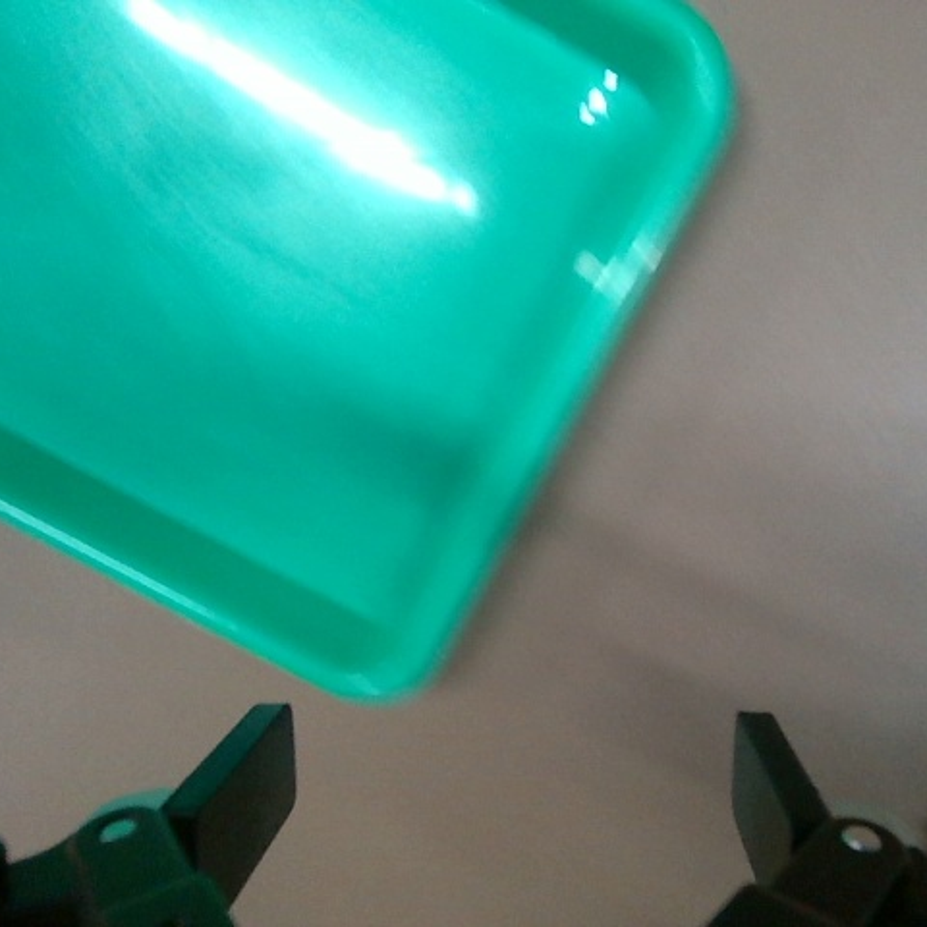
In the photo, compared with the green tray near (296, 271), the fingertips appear lower.
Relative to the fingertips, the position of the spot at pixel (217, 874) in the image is lower.
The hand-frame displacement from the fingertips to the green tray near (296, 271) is 8.3 centimeters left, 12.3 centimeters up and 10.8 centimeters forward.
